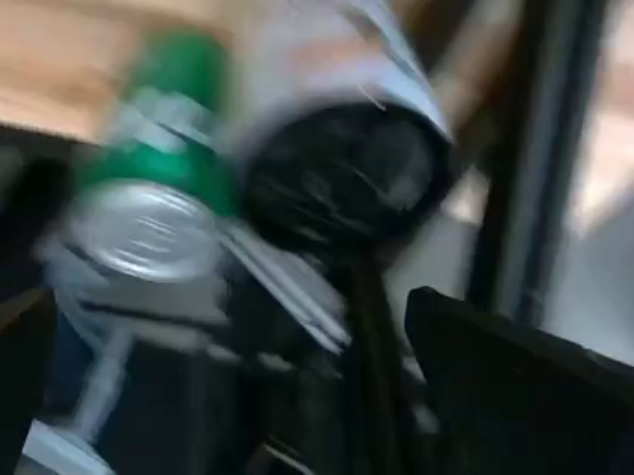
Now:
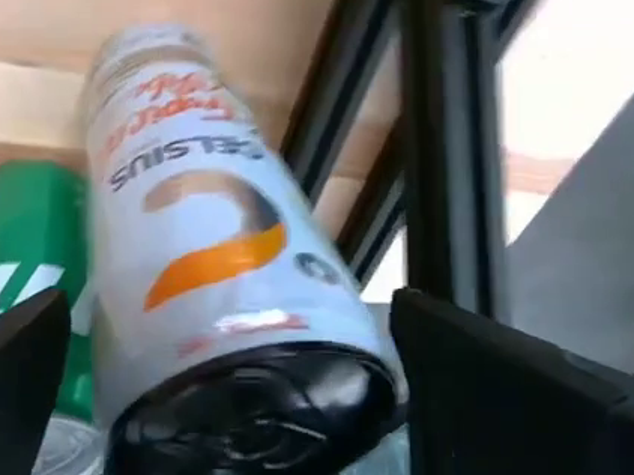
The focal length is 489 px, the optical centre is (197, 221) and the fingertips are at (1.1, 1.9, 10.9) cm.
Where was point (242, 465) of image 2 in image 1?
[329, 215]
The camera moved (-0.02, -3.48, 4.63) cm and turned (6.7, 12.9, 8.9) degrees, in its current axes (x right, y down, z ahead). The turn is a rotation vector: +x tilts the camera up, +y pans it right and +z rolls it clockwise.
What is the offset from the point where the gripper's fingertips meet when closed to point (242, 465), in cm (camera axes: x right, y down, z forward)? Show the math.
Match in image 1: (329, 215)
Lens distortion: small
Corrected for the turn = (329, 215) rotated by (-6.7, -12.9, -8.9) degrees = (218, 260)
Parallax in y = 260 - 465 = -205 px
Pixels from centre = 260 - 221 = 39 px
Depth = (focal length · move down - pixels from centre · move ahead) / parallax = (489 · (-3.48) - 39 · 4.63) / (-205) = (-1701.72 - 180.57) / (-205) = -1882.29 / (-205) = 9.2 cm
Right of the camera = (x - centre x) · depth / focal length = (242 - 197) · 9.2 / 489 = 0.8 cm
Down from the camera = (y - centre y) · depth / focal length = (465 - 221) · 9.2 / 489 = 4.6 cm
Offset = (right, down, depth) - fingertips = (0.8, 4.6, 9.2) - (1.1, 1.9, 10.9) = (-0.3, 2.7, -1.7) cm
Would the fingertips close on that exact spot? no
